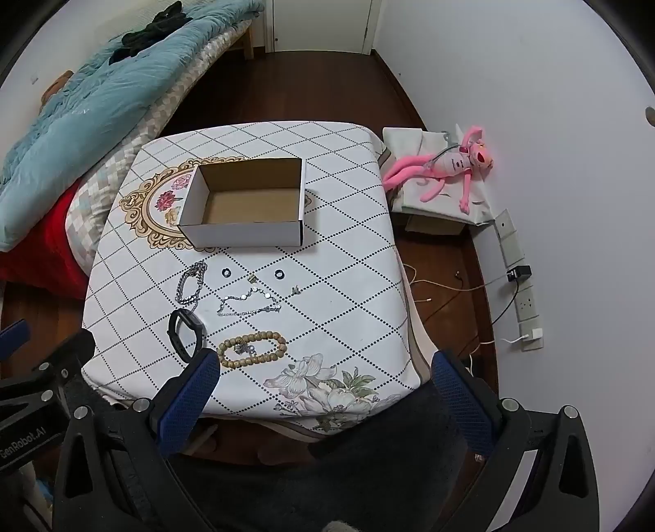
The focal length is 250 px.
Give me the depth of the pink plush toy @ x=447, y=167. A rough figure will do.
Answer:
0.74 m.
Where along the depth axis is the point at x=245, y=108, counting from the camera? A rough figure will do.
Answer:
Maybe 1.16 m.
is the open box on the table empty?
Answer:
Yes, it's empty.
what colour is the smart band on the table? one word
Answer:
Black
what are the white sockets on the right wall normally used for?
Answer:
They supply mains power to plugged-in devices.
